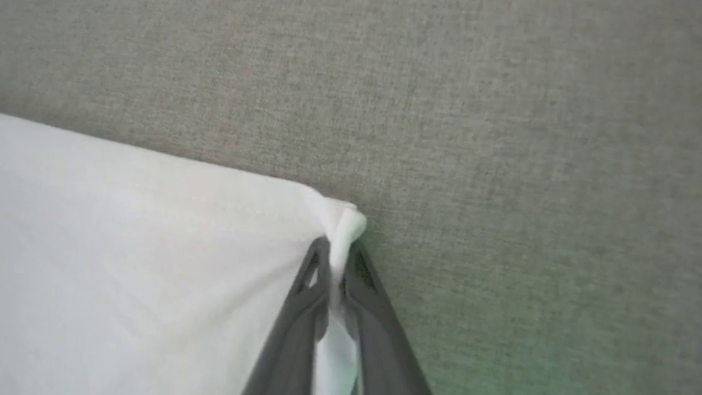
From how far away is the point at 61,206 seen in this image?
12.6 cm

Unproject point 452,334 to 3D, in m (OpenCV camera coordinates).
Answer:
(0.032, 0.043, 0.098)

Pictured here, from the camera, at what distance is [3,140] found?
13.1cm

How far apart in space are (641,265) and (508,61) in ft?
0.242

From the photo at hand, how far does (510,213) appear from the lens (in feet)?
0.324

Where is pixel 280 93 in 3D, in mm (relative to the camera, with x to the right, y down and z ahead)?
(-26, -39, 116)

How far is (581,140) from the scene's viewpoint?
9.8 centimetres

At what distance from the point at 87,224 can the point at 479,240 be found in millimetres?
154

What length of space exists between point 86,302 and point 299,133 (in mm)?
112

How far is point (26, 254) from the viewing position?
0.120 meters

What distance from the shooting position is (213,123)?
12.0cm

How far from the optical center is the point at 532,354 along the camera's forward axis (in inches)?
3.68

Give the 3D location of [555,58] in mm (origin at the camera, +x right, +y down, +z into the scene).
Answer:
(65, -45, 102)

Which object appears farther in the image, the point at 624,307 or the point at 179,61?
the point at 179,61

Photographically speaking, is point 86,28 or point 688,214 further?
point 86,28

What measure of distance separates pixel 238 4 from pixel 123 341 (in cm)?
14.0

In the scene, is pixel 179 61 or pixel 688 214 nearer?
pixel 688 214

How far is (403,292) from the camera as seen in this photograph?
0.332 ft

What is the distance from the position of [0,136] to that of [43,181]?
34 millimetres

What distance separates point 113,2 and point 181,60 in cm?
4.9

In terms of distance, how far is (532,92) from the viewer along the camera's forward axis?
10.2cm
